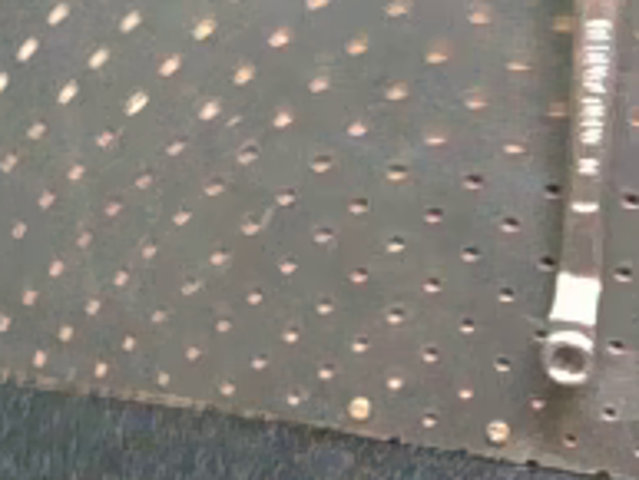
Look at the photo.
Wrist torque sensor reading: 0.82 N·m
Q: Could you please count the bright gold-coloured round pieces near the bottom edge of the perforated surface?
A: There are two gold-coloured round pieces.
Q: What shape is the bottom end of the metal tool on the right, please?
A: It is shaped like a round ring.
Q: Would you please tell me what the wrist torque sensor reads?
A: 0.82 N·m
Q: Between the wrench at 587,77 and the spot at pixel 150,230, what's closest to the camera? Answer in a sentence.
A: When the wrench at 587,77 and the spot at pixel 150,230 are compared by distance to the camera, the closer is the wrench at 587,77.
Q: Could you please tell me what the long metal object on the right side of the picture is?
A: A wrench
